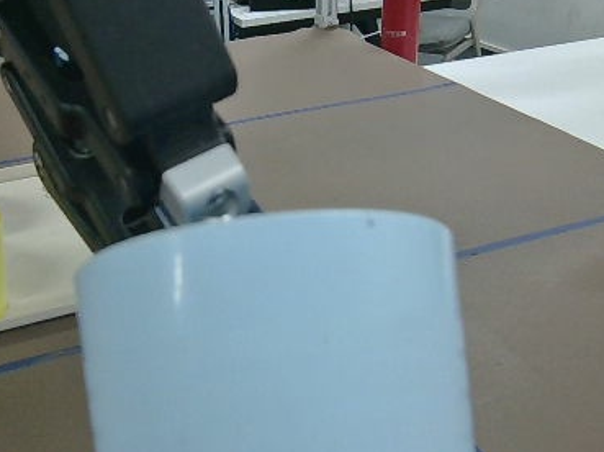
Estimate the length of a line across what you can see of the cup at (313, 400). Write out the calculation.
Actual span ~ 6.7 cm
Endpoints: (91, 417), (467, 389)
Apparent span = sqrt((467 - 91)**2 + (417 - 389)**2) = 377 px
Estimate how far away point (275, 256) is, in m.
0.12
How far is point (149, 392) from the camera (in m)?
0.12
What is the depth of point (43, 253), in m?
0.70
